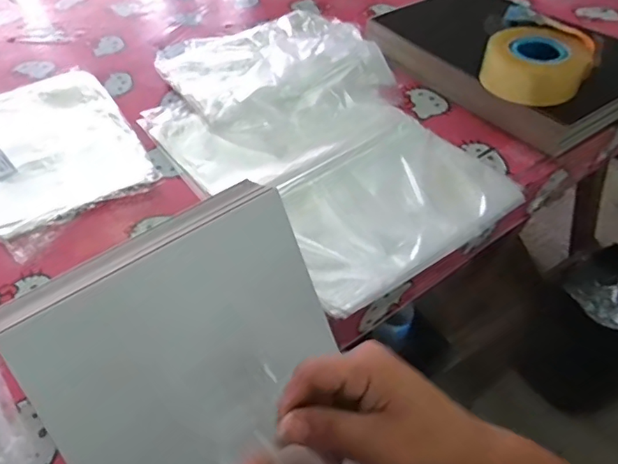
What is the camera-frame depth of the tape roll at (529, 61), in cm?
71.8
